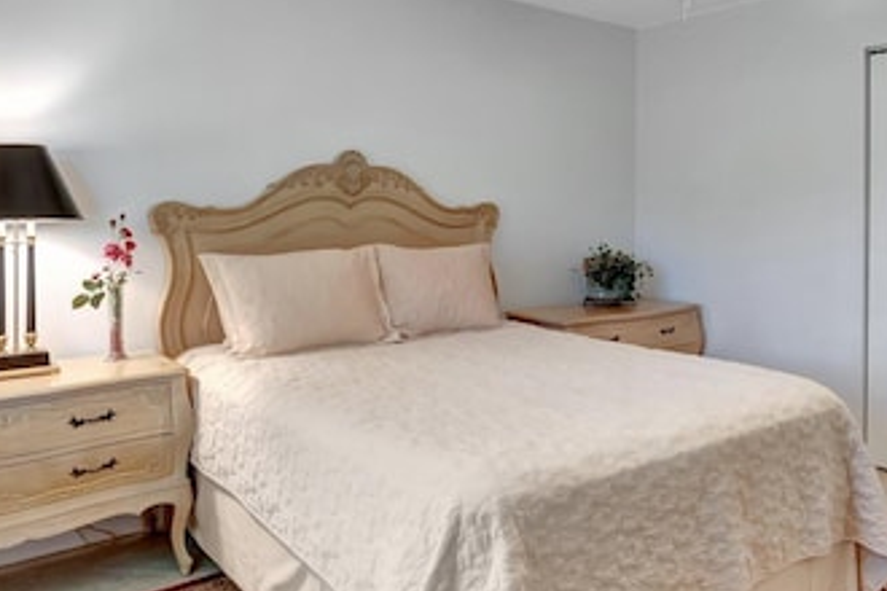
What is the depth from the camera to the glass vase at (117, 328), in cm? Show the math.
Opposite edges: (117, 286), (117, 361)
True size across the view ≈ 27.5 cm
Size in pixels = 361 - 286 = 75 px
Focal length ≈ 790 px
Distance from the camera = focal length * true size / size in pixels = 790 * 27.5 / 75 = 289.7 cm
